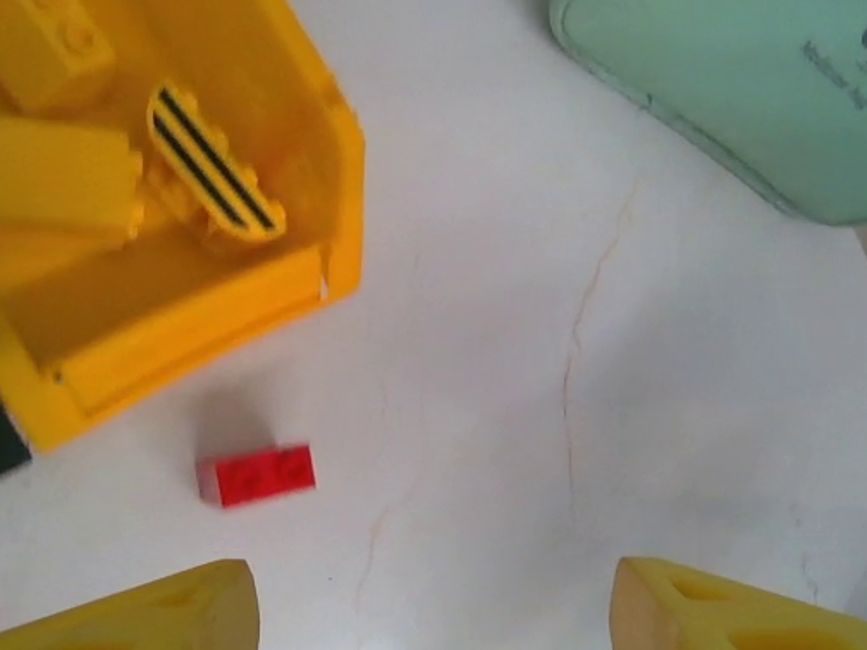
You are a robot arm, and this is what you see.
Which half of a non-mirrored copy of this photo contains the part of the mint-green case at 733,52, right or left? -> right
Which vertical rule-of-thirds line is the mint-green case at 733,52 farther from: left or right? -> left
To centre the yellow container at 181,318, which direction would be counterproductive to pan, right or left? -> right
